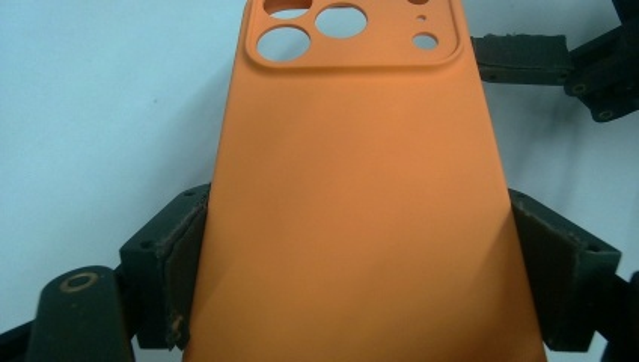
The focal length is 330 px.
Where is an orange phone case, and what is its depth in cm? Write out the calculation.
Location: (362, 261)
Endpoints: (213, 181), (504, 181)
Apparent size = 504 - 213 = 291 px
Actual size: about 7.0 cm
Distance = focal length * actual size / apparent size = 330 * 7.0 / 291 = 7.9 cm
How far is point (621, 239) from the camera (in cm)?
16.1
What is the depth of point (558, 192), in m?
0.167
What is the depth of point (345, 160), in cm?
8.0
